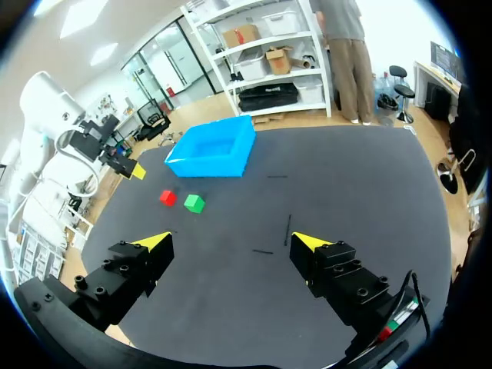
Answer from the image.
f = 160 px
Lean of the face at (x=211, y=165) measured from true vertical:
3 degrees
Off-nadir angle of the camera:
43 degrees
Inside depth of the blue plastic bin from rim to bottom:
2.8 in
